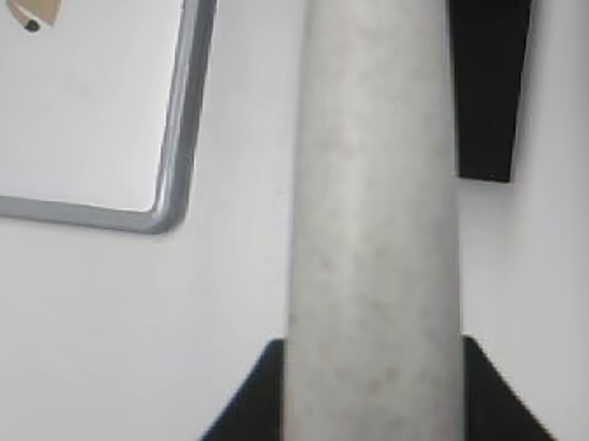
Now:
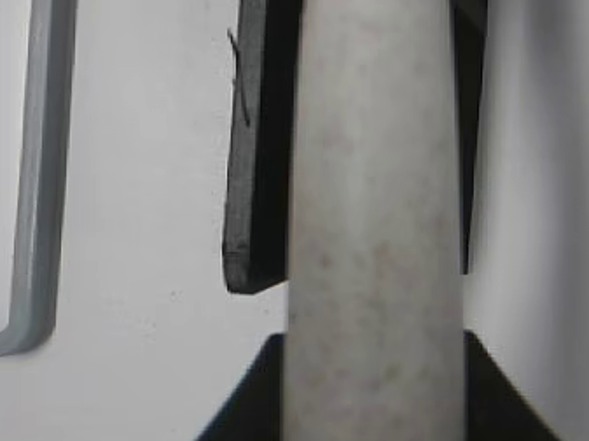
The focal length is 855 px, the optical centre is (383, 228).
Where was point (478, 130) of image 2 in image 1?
[524, 67]
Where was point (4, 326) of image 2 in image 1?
[148, 207]
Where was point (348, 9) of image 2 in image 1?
moved
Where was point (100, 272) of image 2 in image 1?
[223, 171]
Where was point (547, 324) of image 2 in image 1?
[576, 222]
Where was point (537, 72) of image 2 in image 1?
[573, 23]
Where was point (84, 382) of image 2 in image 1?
[205, 257]
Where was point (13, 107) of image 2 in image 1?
[168, 42]
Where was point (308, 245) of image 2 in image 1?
moved
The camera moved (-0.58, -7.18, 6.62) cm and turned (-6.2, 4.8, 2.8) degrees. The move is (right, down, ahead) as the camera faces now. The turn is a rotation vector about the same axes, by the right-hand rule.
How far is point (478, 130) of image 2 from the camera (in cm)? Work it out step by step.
Match in image 1: (524, 67)
Lens distortion: small
Without the rotation = (524, 67) rotated by (6.2, -4.8, -2.8) degrees = (444, -34)
Disparity in y = -34 - 130 = -164 px
Pixels from centre = -34 - 228 = -262 px
Depth = (focal length · move down - pixels from centre · move ahead) / disparity = (855 · (-7.18) - (-262) · 6.62) / (-164) = (-6138.9 - (-1734.44)) / (-164) = -4404.46 / (-164) = 26.9 cm
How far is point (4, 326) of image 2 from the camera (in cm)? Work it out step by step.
Match in image 1: (148, 207)
Lens distortion: small
Without the rotation = (148, 207) rotated by (6.2, -4.8, -2.8) degrees = (64, 126)
Disparity in y = 126 - 326 = -200 px
Pixels from centre = 126 - 228 = -102 px
Depth = (focal length · move down - pixels from centre · move ahead) / disparity = (855 · (-7.18) - (-102) · 6.62) / (-200) = (-6138.9 - (-675.24)) / (-200) = -5463.66 / (-200) = 27.3 cm
